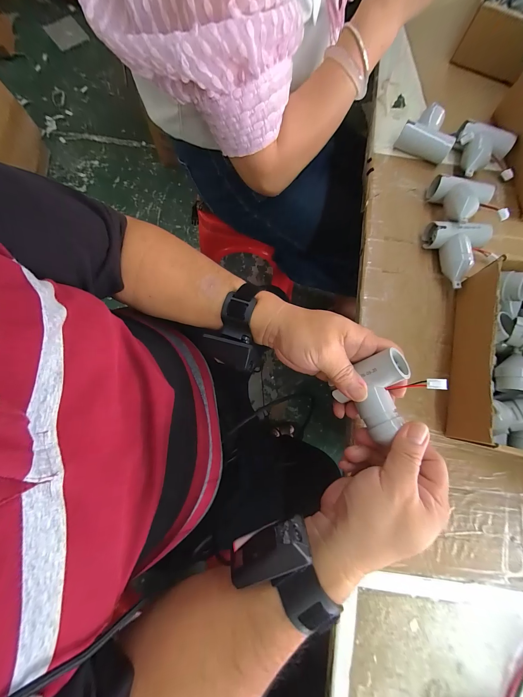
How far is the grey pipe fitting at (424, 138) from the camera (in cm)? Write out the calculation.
Edge pixels: (440, 105), (412, 156)
Physical size ≈ 8.7 cm
Size in pixels = √((440 - 412)² + (156 - 105)²) = 58 px
Focal length ≈ 260 px
Distance from the camera = focal length × physical size / size in pixels = 260 × 8.7 / 58 = 39.0 cm
